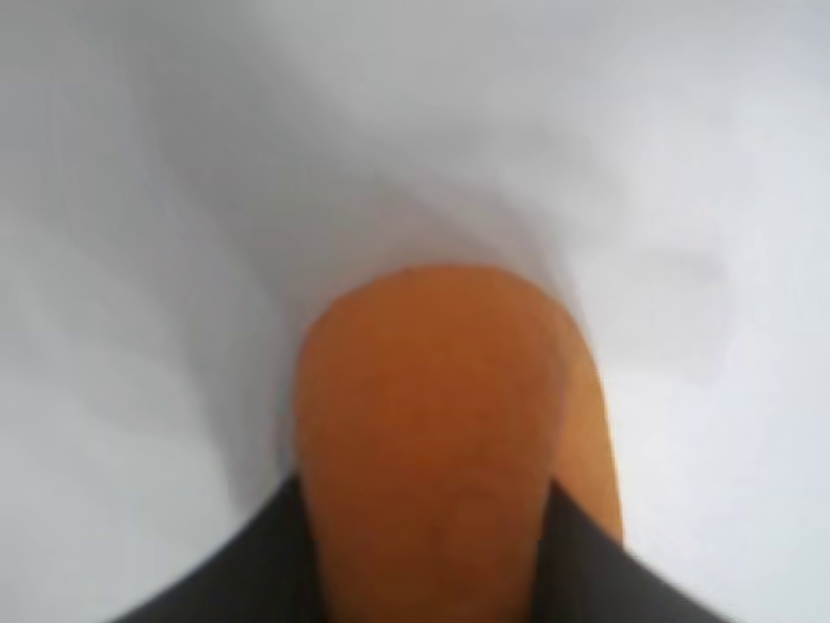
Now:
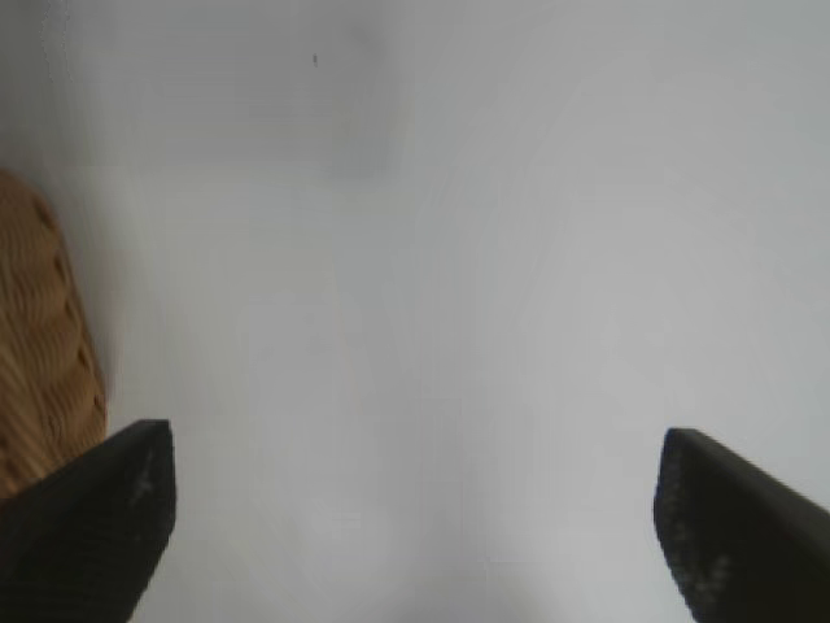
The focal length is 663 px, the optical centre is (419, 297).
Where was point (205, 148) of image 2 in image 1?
out of view
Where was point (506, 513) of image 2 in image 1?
out of view
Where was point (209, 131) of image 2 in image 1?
out of view
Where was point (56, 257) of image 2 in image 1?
out of view
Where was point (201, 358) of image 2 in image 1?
out of view
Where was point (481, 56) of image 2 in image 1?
out of view
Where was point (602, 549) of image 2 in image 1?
out of view
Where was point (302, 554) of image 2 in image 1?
out of view
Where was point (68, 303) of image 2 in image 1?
out of view
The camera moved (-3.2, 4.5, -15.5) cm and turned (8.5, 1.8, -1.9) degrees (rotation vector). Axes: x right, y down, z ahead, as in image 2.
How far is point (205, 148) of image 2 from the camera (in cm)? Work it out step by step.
Match in image 1: out of view, so can't triangulate
Depth: about 27.3 cm
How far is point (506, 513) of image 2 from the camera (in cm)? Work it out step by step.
Match in image 1: out of view, so can't triangulate
Depth: about 31.1 cm
